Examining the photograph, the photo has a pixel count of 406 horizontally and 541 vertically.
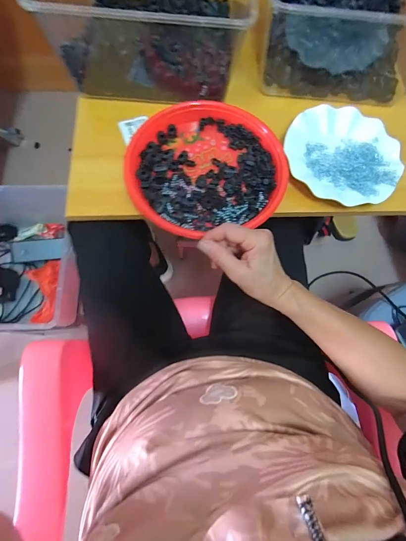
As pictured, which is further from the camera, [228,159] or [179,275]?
[179,275]

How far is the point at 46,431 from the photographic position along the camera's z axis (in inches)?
13.40

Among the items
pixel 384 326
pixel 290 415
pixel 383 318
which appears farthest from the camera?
pixel 383 318

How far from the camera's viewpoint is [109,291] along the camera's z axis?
47.8cm

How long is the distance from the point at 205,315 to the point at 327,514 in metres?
0.41

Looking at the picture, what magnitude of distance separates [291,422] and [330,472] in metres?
0.07

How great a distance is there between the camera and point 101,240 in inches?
18.42

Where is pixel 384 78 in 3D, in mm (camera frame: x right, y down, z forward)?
(335, -355, 522)

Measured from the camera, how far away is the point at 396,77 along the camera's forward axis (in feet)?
1.74

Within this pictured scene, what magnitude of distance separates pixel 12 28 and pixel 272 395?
132.9cm

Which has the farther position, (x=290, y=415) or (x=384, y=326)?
(x=384, y=326)

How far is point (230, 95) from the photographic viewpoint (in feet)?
1.85

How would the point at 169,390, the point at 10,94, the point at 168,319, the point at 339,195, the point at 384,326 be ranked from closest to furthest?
the point at 169,390
the point at 384,326
the point at 339,195
the point at 168,319
the point at 10,94

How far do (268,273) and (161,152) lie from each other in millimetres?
263

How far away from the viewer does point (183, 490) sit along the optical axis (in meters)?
0.22

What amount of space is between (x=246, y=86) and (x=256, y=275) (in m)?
0.42

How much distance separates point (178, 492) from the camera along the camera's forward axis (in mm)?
223

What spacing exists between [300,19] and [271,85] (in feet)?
0.33

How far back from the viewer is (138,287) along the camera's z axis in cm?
50.4

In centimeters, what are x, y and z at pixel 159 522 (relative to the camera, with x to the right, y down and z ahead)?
(-3.2, 18.4, 20.6)

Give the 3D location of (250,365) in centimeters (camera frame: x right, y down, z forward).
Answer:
(5.9, 11.7, 35.1)

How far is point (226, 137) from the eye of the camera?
0.47m

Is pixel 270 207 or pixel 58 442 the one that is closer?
pixel 58 442
